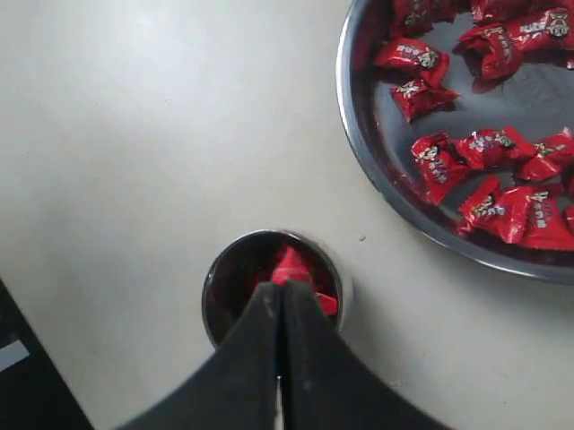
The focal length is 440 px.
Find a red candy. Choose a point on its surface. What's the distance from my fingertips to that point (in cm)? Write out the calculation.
Where the fingertips would meet: pixel (283, 313), depth: about 12.0 cm
Red candy: pixel (411, 57), depth: about 27.7 cm
Forward = object depth - fingertip depth = 27.7 - 12.0 = 15.7 cm
Right of the fingertips: about 7.9 cm
Down from the fingertips: about -11.8 cm
Total distance = sqrt(forward^2 + right^2 + down^2) = sqrt(15.7^2 + 7.9^2 + (-11.8)^2) = 21.2 cm
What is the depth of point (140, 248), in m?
0.31
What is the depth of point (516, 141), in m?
0.26
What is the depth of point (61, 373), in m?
0.31
